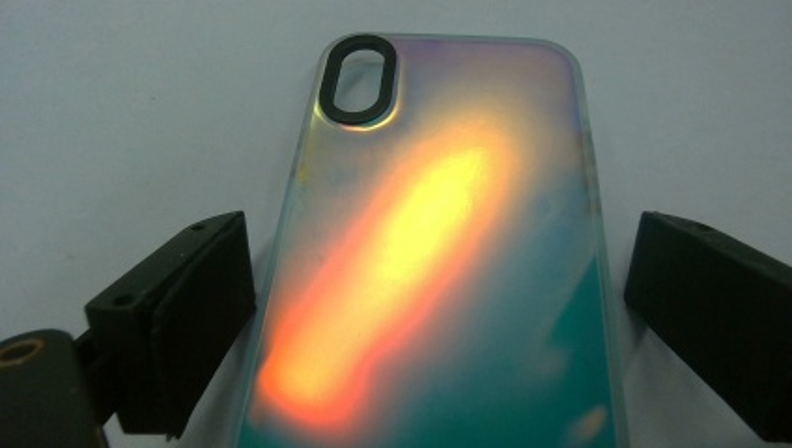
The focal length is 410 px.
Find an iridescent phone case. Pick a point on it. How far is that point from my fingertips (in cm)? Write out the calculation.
Where the fingertips would meet: pixel (432, 231), depth ~ 11.2 cm
Iridescent phone case: pixel (432, 348), depth ~ 7.6 cm
Ahead = object depth - fingertip depth = 7.6 - 11.2 = -3.6 cm
Right of the fingertips ~ -0.3 cm
Down from the fingertips ~ 2.1 cm
Distance = sqrt(ahead**2 + right**2 + down**2) = sqrt((-3.6)**2 + (-0.3)**2 + 2.1**2) = 4.2 cm
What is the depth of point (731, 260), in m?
0.065
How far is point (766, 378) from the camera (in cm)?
6.1
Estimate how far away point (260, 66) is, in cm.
13.1
